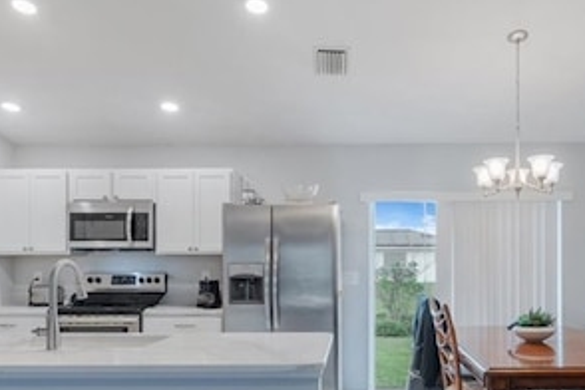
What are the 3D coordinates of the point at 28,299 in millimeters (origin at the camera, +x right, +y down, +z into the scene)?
(-2325, 978, 5251)

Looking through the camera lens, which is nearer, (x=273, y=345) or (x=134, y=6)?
(x=273, y=345)

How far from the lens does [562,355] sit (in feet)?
9.03

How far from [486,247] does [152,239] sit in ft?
9.72

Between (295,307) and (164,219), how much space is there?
1.38 meters

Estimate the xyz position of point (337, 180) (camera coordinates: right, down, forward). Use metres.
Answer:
(0.44, -0.11, 5.27)

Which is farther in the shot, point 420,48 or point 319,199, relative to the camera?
point 319,199

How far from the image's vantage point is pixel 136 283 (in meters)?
5.09

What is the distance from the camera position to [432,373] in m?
3.62

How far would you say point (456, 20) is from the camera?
11.5 ft

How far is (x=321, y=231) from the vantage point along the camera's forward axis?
440 centimetres

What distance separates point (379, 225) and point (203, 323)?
1.89 metres

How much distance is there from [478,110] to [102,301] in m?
3.58

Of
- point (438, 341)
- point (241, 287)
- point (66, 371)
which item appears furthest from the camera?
point (241, 287)

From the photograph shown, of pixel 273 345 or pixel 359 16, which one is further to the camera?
pixel 359 16

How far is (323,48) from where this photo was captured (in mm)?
3889

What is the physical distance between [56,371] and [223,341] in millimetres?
707

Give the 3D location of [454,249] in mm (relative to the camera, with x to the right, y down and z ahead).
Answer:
(1515, 518, 5027)

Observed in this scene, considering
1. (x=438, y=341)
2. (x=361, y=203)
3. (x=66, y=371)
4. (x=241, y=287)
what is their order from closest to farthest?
1. (x=66, y=371)
2. (x=438, y=341)
3. (x=241, y=287)
4. (x=361, y=203)

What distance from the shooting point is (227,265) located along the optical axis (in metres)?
4.46

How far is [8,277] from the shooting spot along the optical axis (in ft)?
17.4

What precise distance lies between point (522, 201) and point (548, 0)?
87.7 inches

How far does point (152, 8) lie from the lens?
11.9 feet
